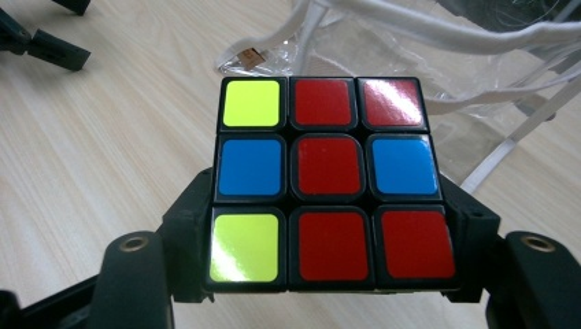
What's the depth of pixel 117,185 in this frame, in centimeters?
approximately 22.9 cm
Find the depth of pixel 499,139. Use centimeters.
approximately 29.4 cm
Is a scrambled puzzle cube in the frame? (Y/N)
Y
